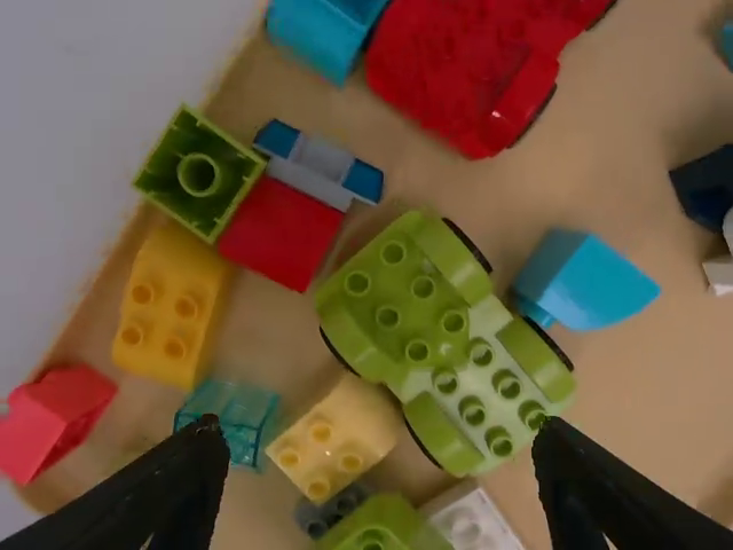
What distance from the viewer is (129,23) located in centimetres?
17.0

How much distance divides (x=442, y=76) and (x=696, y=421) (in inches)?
6.95

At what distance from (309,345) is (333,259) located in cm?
3.7

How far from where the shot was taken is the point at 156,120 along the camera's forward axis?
0.572ft

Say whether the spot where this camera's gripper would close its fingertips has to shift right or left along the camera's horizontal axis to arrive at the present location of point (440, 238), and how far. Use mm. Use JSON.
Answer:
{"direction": "right", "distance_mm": 21}

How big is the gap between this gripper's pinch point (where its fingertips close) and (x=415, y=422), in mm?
72

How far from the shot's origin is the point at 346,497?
0.594ft

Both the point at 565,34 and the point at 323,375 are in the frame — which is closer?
the point at 565,34

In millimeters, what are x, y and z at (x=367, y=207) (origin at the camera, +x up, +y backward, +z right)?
(28, -177, -4)

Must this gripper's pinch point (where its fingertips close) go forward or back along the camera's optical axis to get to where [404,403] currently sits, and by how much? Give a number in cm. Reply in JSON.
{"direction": "forward", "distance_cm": 7.1}

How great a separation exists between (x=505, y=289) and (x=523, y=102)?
0.071 m

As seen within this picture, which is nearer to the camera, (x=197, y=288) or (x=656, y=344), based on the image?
(x=197, y=288)

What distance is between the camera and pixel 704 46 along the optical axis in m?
0.166

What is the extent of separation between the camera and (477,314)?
0.160 m

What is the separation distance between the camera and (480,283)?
15.2cm

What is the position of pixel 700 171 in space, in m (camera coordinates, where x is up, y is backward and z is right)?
(0.040, -0.162, 0.118)

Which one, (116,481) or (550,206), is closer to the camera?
(116,481)

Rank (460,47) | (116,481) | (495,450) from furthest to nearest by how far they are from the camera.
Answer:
1. (495,450)
2. (460,47)
3. (116,481)

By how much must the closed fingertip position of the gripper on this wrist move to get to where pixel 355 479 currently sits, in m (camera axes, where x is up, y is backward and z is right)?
(-0.050, -0.094, -0.009)

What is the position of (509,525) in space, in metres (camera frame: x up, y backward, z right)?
(-0.105, -0.189, 0.056)

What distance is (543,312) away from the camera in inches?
6.11

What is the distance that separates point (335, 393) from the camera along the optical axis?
0.170 meters

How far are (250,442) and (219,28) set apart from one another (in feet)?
0.517

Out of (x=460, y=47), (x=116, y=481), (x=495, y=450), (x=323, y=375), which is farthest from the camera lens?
(x=323, y=375)

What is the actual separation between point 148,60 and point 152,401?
0.456 feet

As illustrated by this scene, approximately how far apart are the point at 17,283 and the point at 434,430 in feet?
0.591

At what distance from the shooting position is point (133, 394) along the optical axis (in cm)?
19.1
